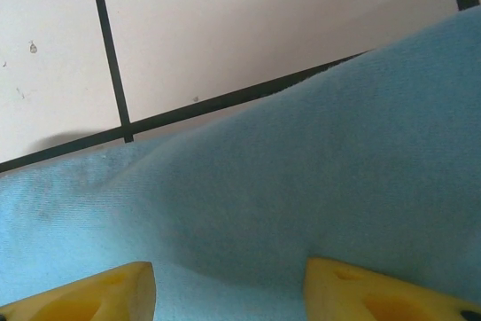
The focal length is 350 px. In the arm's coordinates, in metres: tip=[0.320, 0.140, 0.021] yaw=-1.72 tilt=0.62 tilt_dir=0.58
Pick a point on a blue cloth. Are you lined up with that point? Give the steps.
Blue cloth: pixel (369, 165)
Spot straight below the gripper: (247, 263)
Offset right in the picture: about 0.035 m
Offset up in the picture: about 0.030 m
Picture right, in the arm's axes = (cos(yaw), sin(yaw)) = (cos(-1.72), sin(-1.72)) = (-0.149, -0.989)
Picture up, in the arm's axes = (-sin(yaw), cos(yaw)) = (0.989, -0.149)
Move = offset right * picture right + offset up * picture up = 0.035 * (-0.149, -0.989) + 0.030 * (0.989, -0.149) = (0.024, -0.039) m
Goal = tip + move = (0.320, 0.140) + (0.024, -0.039) = (0.344, 0.101) m
Distance to move = sqrt(0.024^2 + (-0.039)^2) = 0.046 m
Lined up (within 0.02 m)? 0.046 >= 0.02, so no
